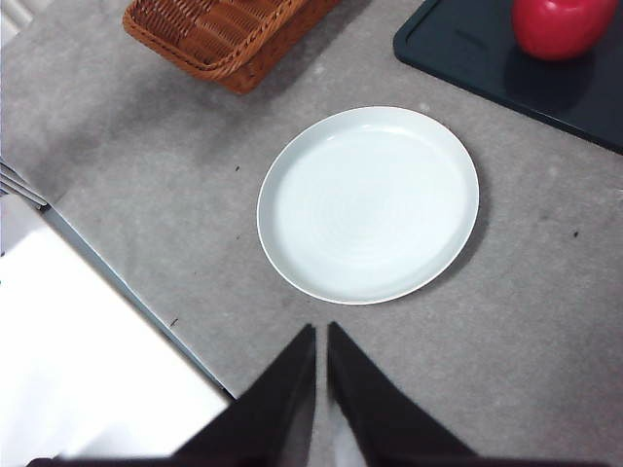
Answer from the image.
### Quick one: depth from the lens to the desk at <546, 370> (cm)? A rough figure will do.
29 cm

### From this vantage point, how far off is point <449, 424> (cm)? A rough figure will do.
30 cm

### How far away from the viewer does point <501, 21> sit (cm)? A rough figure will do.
42 cm

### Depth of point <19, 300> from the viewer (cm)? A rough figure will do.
44 cm

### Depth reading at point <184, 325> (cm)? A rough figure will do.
38 cm

